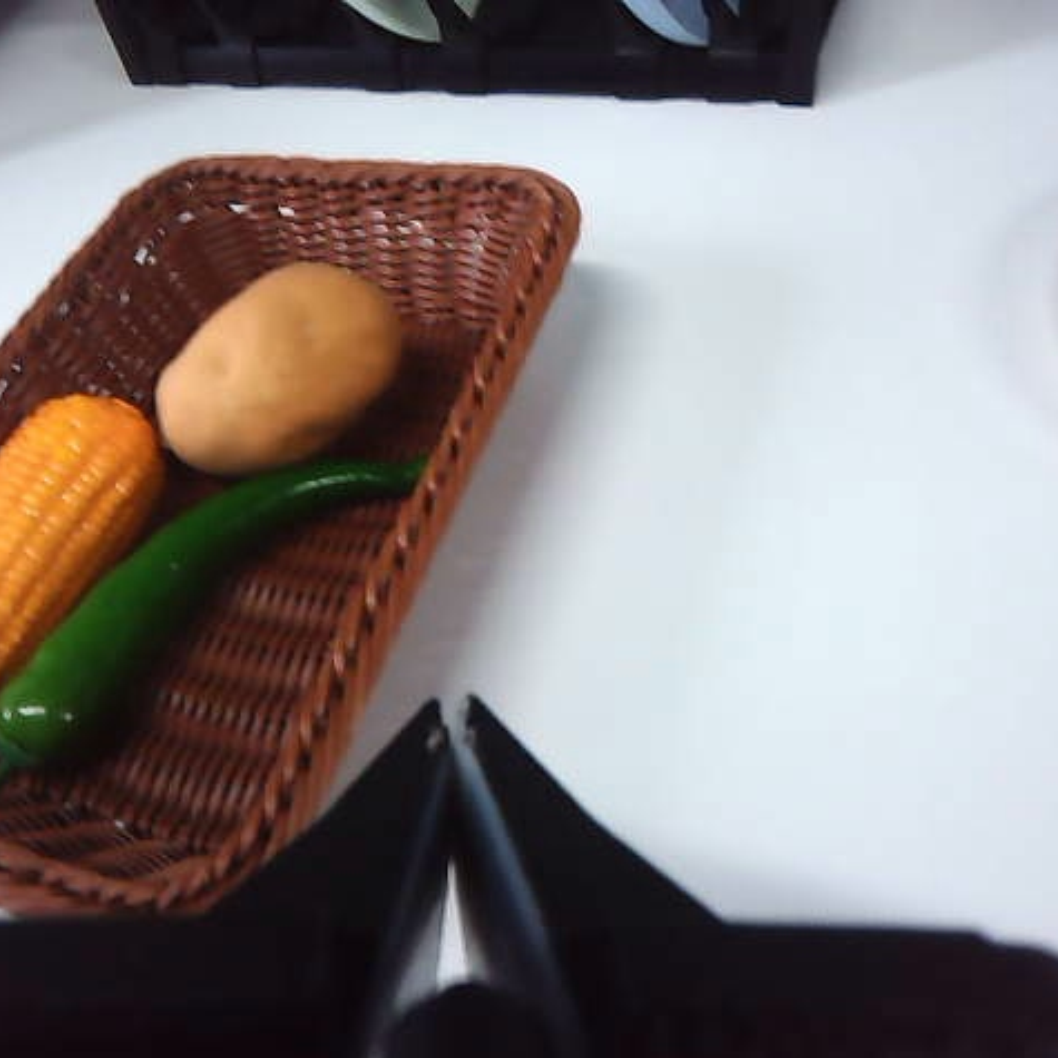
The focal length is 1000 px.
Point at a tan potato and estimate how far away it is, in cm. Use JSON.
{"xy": [277, 364], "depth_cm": 32.7}
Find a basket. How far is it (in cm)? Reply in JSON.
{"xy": [459, 402], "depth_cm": 31.0}
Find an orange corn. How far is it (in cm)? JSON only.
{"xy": [16, 569], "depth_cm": 31.4}
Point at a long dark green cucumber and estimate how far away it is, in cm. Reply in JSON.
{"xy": [159, 598], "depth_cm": 31.6}
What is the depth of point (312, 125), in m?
0.57
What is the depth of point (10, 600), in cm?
31.0
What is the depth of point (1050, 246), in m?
0.40
